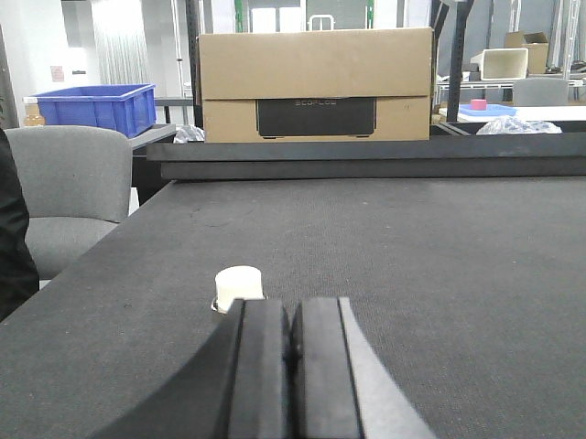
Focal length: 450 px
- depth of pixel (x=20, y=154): 121 centimeters
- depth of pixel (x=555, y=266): 53 centimeters
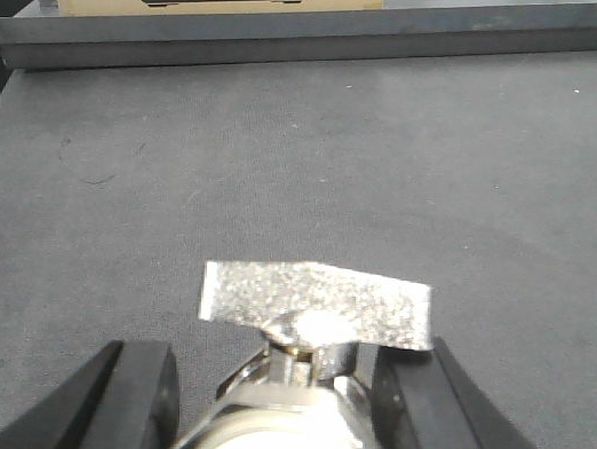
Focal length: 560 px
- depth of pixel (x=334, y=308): 11 centimeters
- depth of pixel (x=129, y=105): 75 centimeters
